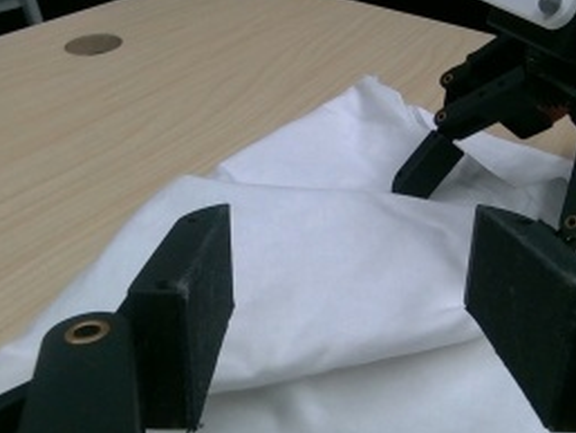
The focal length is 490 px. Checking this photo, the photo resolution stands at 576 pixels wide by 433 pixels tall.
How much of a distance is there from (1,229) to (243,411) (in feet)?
0.540

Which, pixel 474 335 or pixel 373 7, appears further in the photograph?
pixel 373 7

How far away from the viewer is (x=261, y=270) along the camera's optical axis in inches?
7.81

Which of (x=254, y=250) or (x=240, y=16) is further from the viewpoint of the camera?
(x=240, y=16)

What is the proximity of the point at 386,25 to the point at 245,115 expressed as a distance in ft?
0.719

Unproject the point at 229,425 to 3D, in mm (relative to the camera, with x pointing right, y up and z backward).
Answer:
(-21, -75, -176)

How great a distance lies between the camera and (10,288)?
226 millimetres

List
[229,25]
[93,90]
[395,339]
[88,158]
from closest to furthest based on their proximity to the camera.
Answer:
[395,339] < [88,158] < [93,90] < [229,25]

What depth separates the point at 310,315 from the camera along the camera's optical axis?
0.184 metres

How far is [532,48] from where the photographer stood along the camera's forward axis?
0.207 metres

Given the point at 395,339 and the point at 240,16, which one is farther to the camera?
the point at 240,16

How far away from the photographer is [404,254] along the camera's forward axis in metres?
0.207

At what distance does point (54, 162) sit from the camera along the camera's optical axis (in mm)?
301

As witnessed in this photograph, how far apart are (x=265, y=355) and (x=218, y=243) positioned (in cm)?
9.3

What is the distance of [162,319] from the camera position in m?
0.071

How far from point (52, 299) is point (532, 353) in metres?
0.201

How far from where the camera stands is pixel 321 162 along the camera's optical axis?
0.297 metres

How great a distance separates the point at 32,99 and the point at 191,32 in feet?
0.539

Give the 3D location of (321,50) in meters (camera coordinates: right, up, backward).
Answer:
(0.030, 0.148, -0.428)

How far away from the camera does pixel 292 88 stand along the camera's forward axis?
1.226 feet

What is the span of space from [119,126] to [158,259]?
278 mm

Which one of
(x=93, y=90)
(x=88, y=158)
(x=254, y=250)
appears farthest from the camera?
(x=93, y=90)

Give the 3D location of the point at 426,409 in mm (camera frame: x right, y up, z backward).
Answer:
(52, -71, -179)
